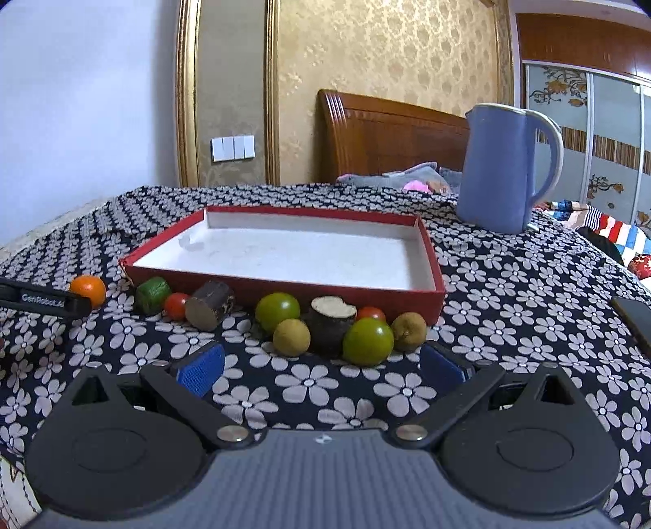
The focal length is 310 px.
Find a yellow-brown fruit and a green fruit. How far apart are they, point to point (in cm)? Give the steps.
Yellow-brown fruit: pixel (291, 337), depth ≈ 20.6 cm
Green fruit: pixel (367, 341), depth ≈ 19.5 cm
Offset across the image ≈ 5.1 cm
Depth offset = 20.6 − 19.5 = 1.1 cm
Straight-line distance = √(offset across the image² + depth offset²) = √(5.1² + 1.1²) = 5.2 cm
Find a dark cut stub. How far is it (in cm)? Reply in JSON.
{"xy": [330, 324], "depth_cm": 21.1}
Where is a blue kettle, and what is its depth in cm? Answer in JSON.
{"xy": [505, 167], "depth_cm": 44.2}
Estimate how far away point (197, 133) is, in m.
0.98
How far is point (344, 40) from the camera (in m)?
1.18
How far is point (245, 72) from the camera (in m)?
0.98
